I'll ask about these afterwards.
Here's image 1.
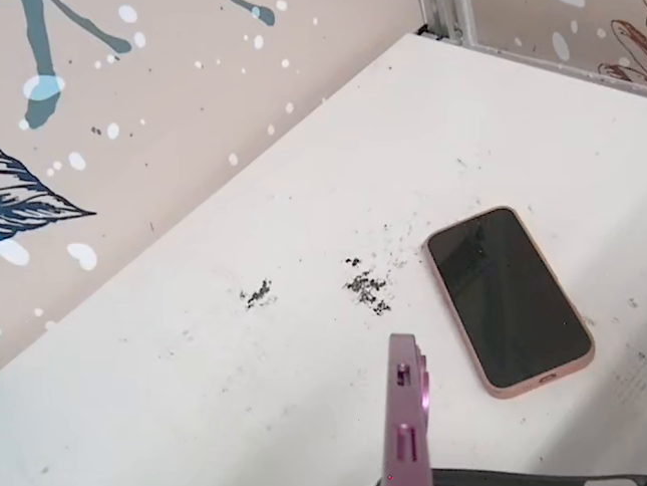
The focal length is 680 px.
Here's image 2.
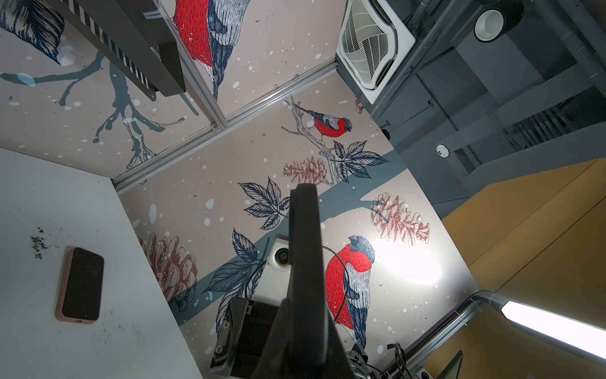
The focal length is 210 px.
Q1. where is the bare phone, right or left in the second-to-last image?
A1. Right

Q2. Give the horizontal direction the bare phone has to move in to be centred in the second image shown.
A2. Right

